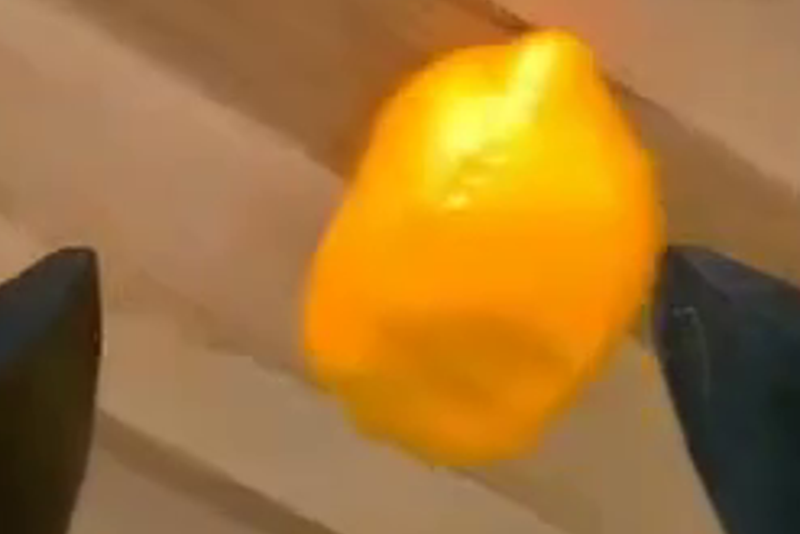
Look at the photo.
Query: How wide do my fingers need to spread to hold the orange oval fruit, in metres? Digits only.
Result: 0.045
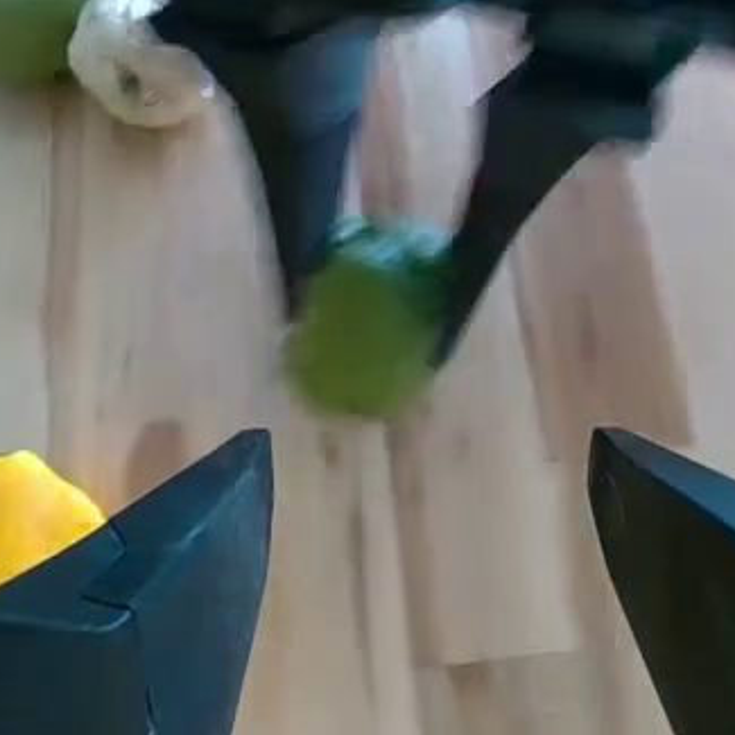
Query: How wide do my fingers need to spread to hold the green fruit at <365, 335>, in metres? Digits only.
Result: 0.031
